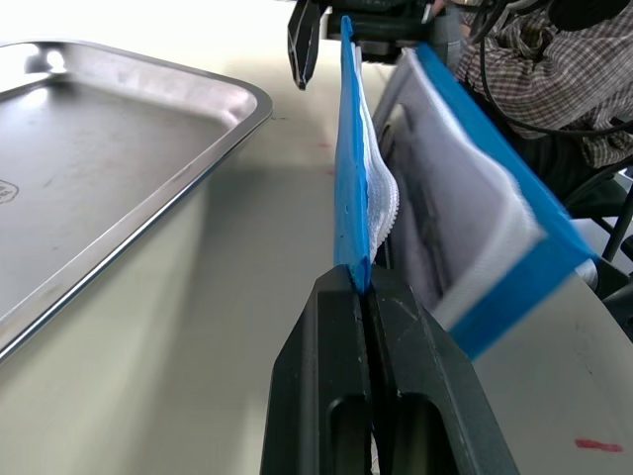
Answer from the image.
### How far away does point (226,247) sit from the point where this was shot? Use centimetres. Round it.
19cm.

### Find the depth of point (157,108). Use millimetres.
290mm.

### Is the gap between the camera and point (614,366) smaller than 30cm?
Yes.

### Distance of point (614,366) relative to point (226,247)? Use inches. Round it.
7in.

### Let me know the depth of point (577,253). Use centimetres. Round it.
8cm.

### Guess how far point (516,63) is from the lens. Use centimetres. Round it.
65cm.

